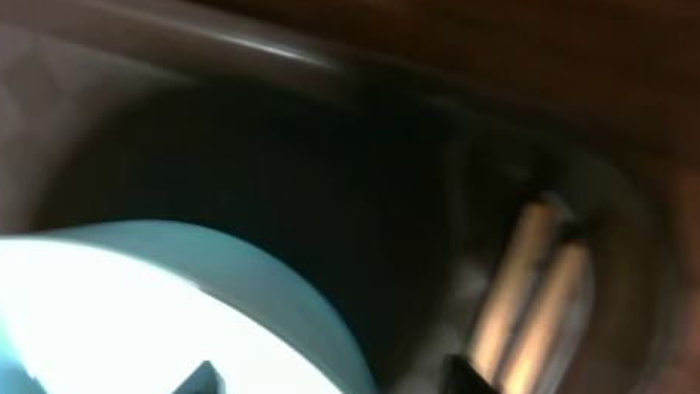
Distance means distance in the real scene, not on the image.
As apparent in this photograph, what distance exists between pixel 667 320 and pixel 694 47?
0.06 meters

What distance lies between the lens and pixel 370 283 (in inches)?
4.80

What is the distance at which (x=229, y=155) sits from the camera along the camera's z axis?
0.382 ft

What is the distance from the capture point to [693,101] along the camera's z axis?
0.11 meters

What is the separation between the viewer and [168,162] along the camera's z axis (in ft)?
0.39

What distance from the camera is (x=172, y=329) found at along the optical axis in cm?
11.6

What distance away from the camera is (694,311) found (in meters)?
0.12

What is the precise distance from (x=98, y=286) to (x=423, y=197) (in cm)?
7.9

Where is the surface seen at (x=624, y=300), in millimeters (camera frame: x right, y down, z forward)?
(67, 25, 120)

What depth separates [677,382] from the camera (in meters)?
0.12

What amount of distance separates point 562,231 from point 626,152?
0.02 metres

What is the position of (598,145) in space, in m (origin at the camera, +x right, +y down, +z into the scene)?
(0.056, -0.012, 0.112)

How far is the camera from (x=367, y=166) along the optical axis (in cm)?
11.5

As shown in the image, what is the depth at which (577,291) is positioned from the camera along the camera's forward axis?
4.72 inches

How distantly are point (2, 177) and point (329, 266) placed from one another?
85 mm

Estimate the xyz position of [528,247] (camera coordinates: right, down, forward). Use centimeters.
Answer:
(4.2, 1.2, 11.7)

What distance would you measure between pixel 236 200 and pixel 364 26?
5.0cm

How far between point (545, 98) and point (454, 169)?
0.98 inches
